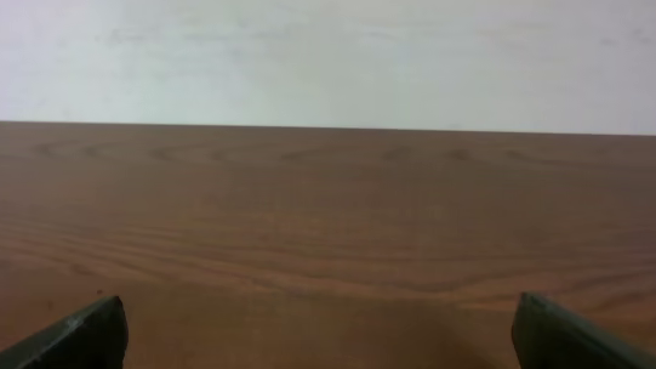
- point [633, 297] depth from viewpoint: 32 cm
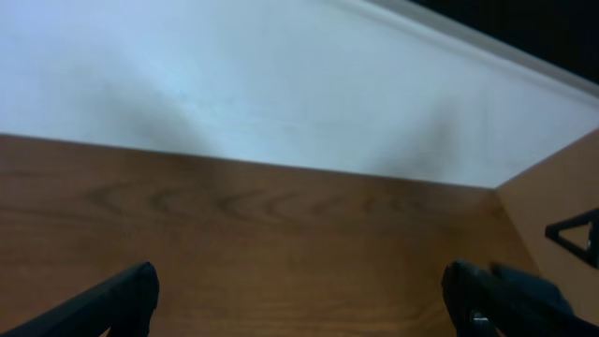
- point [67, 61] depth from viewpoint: 40 cm
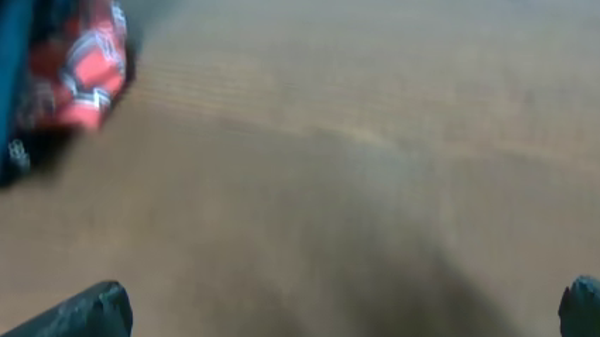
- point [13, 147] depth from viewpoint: 32 cm
